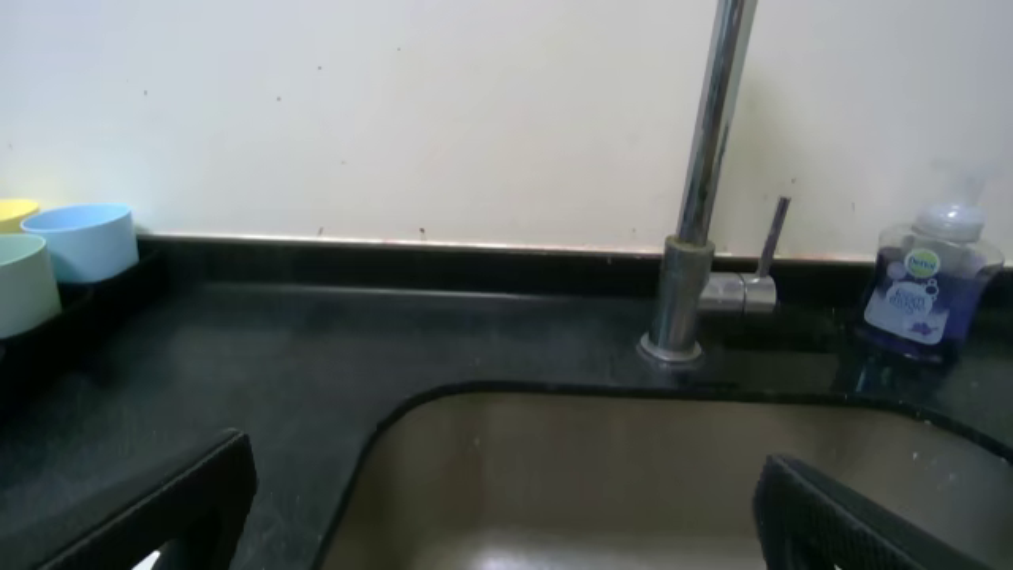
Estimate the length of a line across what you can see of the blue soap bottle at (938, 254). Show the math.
Real size ≈ 15.0 cm
Edge pixels: (891, 350), (978, 177)
Size in the image = √((978 - 891)² + (350 - 177)²) = 194 px
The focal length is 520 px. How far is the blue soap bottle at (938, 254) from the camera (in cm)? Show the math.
Distance = focal length × real size / size in the image = 520 × 15.0 / 194 = 40.2 cm
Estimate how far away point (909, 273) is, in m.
0.427
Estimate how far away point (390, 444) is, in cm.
34.9
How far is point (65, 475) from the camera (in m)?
0.303
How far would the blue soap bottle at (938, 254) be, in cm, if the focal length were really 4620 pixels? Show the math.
Distance = focal length × real size / size in the image = 4620 × 15.0 / 194 = 357.2 cm
